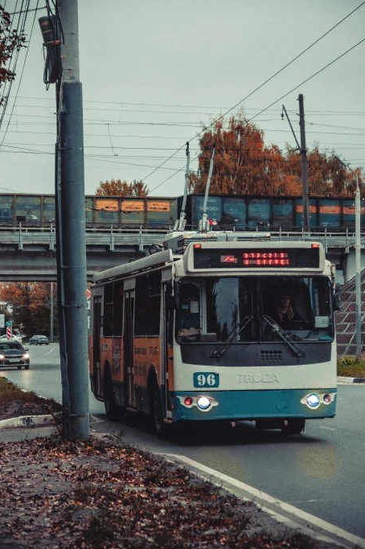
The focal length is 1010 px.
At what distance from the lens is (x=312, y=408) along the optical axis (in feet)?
46.5

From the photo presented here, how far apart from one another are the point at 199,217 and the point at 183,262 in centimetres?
4877

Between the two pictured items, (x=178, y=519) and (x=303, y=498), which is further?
(x=303, y=498)

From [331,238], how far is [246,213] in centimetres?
1044

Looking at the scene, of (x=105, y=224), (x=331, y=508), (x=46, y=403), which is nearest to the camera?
(x=331, y=508)

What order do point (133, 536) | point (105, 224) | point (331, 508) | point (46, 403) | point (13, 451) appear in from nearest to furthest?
1. point (133, 536)
2. point (331, 508)
3. point (13, 451)
4. point (46, 403)
5. point (105, 224)

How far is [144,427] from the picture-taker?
17365 mm

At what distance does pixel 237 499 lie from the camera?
880cm

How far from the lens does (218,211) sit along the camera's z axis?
6588cm

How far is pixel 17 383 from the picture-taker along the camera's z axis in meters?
36.5

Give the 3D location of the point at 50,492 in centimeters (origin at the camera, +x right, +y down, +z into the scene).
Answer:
(-121, 199, 927)

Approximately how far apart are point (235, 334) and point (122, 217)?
51188 millimetres

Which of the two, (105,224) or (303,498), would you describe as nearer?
(303,498)

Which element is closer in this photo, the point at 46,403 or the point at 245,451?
the point at 245,451

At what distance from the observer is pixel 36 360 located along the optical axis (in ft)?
218

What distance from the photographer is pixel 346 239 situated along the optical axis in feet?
188

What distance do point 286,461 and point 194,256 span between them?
10.8 feet

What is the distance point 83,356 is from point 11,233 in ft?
136

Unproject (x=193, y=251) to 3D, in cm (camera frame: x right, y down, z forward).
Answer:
(15, -31, 1406)

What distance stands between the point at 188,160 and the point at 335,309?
73.5 feet

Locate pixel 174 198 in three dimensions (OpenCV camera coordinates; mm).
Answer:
(-497, -4923, 65698)

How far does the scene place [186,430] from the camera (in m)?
16.4

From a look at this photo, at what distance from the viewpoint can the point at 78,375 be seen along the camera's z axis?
1289cm
